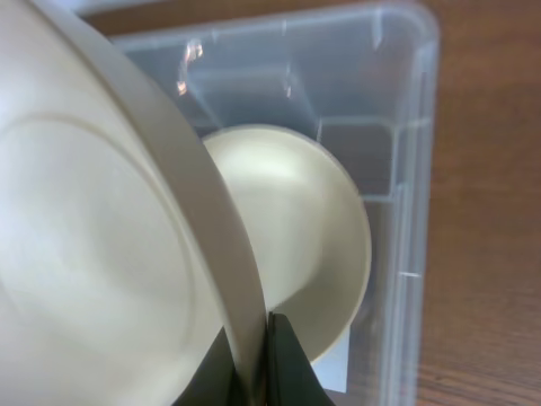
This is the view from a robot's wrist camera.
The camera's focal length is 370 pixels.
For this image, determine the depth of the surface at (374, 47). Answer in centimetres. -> 23.8 centimetres
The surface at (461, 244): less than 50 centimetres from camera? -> yes
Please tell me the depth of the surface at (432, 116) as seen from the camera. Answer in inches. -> 12.9 inches
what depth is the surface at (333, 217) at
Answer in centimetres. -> 29.5 centimetres
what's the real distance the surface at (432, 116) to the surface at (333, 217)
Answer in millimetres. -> 130 millimetres
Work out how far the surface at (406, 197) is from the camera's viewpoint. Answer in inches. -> 12.6 inches
